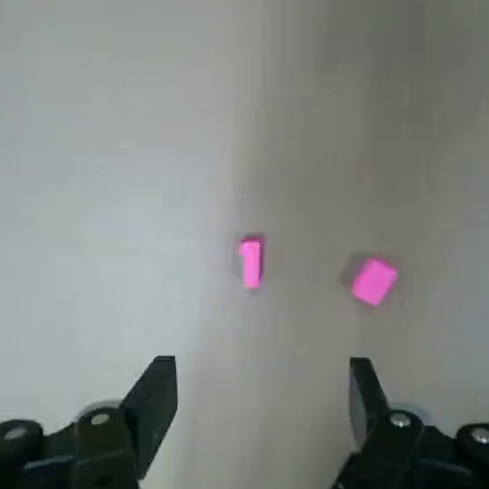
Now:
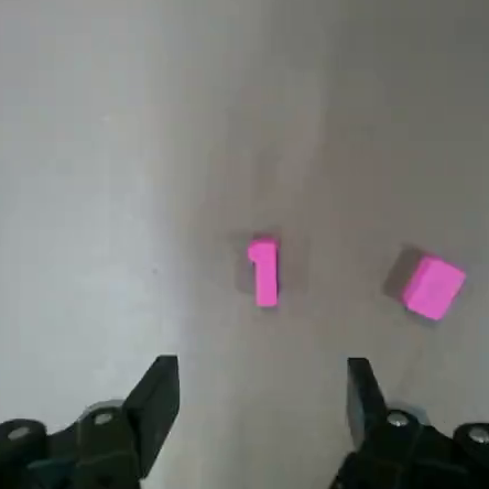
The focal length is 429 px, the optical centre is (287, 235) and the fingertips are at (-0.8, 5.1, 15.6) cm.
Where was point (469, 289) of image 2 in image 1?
[402, 284]
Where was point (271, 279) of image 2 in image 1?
[255, 270]
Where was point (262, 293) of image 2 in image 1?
[248, 281]
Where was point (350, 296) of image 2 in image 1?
[313, 286]
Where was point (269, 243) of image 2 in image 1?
[254, 243]
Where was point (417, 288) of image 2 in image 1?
[362, 281]
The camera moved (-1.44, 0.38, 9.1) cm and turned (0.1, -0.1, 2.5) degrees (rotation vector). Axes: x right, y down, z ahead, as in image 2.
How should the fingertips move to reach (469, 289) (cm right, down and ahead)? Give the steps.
In image 1: (402, 284)
Lens distortion: small
With the camera's turn undone = (402, 284) rotated by (-0.1, 0.1, -2.5) degrees = (405, 280)
Disparity in x = 405 − 469 = -64 px
Pixels from centre = 405 − 287 = 118 px
Depth = (focal length × move right − pixels from centre × move ahead) / disparity = (429 × (-1.44) − 118 × 9.1) / (-64) = (-617.76 − 1073.8) / (-64) = -1691.56 / (-64) = 26.4 cm
Right of the camera = (x − centre x) × depth / focal length = (469 − 287) × 26.4 / 429 = 11.2 cm
Down from the camera = (y − centre y) × depth / focal length = (289 − 235) × 26.4 / 429 = 3.3 cm
From the fingertips = (right, down, depth) − fingertips = (11.2, 3.3, 26.4) − (-0.8, 5.1, 15.6) = (12.0, -1.8, 10.8) cm
If I closed now, would that point be between the fingertips? no
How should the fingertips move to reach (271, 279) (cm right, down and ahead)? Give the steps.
In image 1: (255, 270)
Lens distortion: small
With the camera's turn undone = (255, 270) rotated by (-0.1, 0.1, -2.5) degrees = (257, 272)
Disparity in x = 257 − 271 = -14 px
Pixels from centre = 257 − 287 = -30 px
Depth = (focal length × move right − pixels from centre × move ahead) / disparity = (429 × (-1.44) − (-30) × 9.1) / (-14) = (-617.76 − (-273)) / (-14) = -344.76 / (-14) = 24.6 cm
Right of the camera = (x − centre x) × depth / focal length = (271 − 287) × 24.6 / 429 = -0.9 cm
Down from the camera = (y − centre y) × depth / focal length = (279 − 235) × 24.6 / 429 = 2.5 cm
From the fingertips = (right, down, depth) − fingertips = (-0.9, 2.5, 24.6) − (-0.8, 5.1, 15.6) = (-0.1, -2.6, 9.0) cm
If I closed now, would that point be between the fingertips? no
